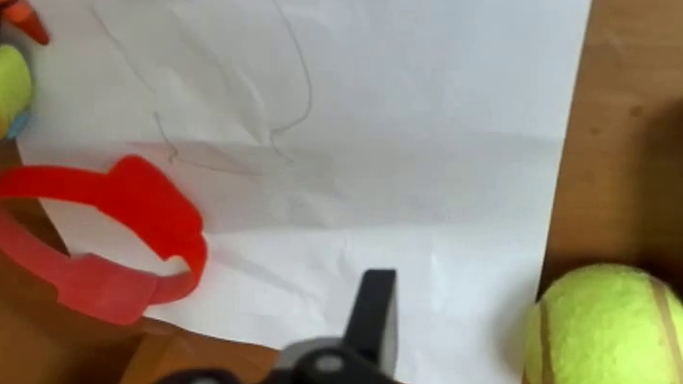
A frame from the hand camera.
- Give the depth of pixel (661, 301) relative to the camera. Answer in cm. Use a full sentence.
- Seen from the camera, pixel (661, 301) lies at a depth of 23 cm.
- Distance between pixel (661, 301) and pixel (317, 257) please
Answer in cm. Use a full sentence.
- Between pixel (661, 301) and pixel (317, 257), the distance is 14 cm.
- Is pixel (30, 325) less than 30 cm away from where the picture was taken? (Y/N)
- N.
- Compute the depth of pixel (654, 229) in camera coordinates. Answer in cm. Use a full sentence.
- The camera sees pixel (654, 229) at a depth of 24 cm.
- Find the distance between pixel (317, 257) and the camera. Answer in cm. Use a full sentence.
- Relative to the camera, pixel (317, 257) sits at a depth of 30 cm.
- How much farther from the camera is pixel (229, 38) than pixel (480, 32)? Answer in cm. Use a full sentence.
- Pixel (229, 38) is more remote from the camera than pixel (480, 32) by 3 cm.
